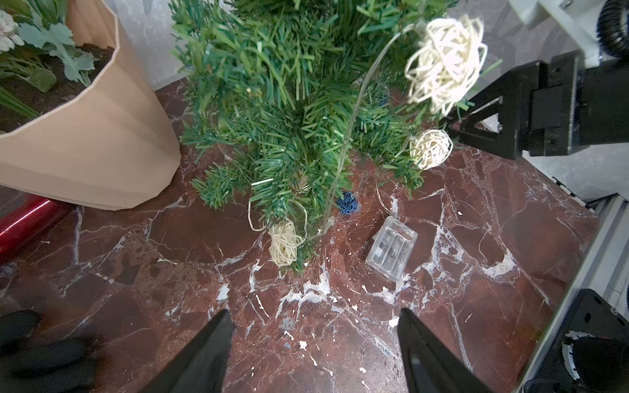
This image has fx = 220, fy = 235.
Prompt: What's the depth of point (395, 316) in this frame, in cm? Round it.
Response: about 31 cm

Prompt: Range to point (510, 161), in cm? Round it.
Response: about 43 cm

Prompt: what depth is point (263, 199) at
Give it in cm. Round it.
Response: about 18 cm

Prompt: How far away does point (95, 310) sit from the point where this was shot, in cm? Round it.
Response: about 28 cm

